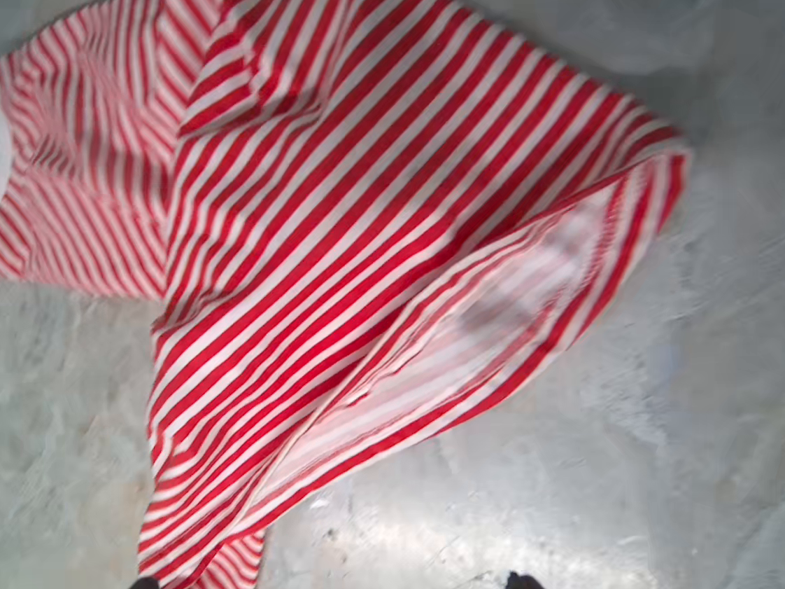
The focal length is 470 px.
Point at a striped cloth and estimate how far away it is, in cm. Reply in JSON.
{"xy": [294, 154], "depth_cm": 18.9}
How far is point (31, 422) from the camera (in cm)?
36.6
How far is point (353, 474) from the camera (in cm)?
24.4
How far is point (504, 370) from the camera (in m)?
0.200
